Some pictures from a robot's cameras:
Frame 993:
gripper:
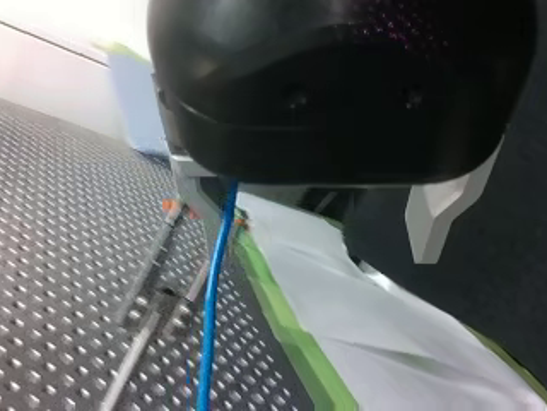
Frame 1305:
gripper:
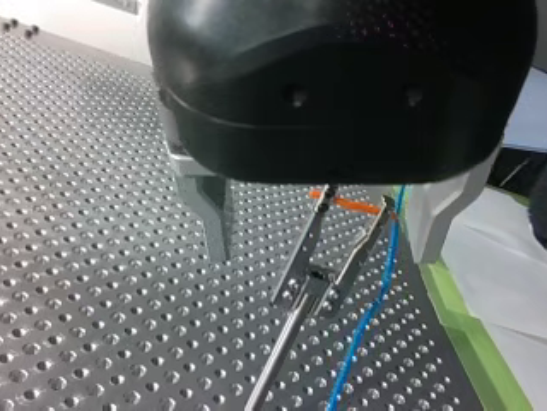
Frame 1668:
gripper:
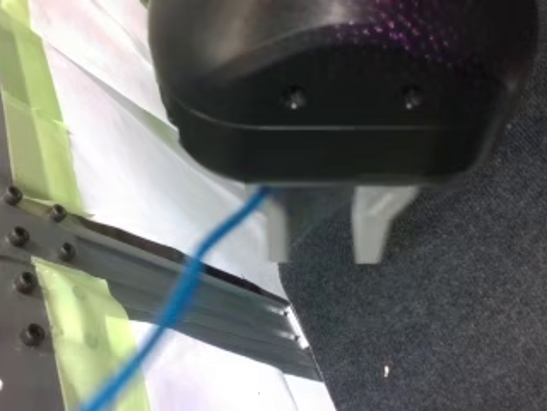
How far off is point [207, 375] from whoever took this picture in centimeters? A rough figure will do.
About 33 centimeters
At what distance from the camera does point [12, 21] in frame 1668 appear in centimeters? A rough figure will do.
About 44 centimeters
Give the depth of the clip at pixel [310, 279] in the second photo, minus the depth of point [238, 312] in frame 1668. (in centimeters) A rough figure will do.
-23 centimeters
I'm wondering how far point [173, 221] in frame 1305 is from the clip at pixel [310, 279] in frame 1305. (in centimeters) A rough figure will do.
About 26 centimeters
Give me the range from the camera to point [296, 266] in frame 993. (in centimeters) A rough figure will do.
About 71 centimeters
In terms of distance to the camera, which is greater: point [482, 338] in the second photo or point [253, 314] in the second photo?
Point [482, 338] in the second photo
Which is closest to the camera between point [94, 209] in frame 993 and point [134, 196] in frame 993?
Point [94, 209] in frame 993
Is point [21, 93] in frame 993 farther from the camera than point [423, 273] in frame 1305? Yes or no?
Yes
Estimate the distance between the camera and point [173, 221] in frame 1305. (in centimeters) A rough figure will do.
About 46 centimeters
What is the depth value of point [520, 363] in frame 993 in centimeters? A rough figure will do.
About 76 centimeters
